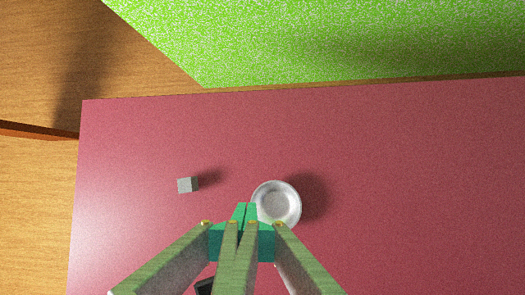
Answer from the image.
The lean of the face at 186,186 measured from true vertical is 90°.
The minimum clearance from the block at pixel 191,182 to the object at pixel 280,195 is 11 centimetres.
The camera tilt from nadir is 11°.
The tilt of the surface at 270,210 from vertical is 88°.
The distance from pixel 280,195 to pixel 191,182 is 17 centimetres.
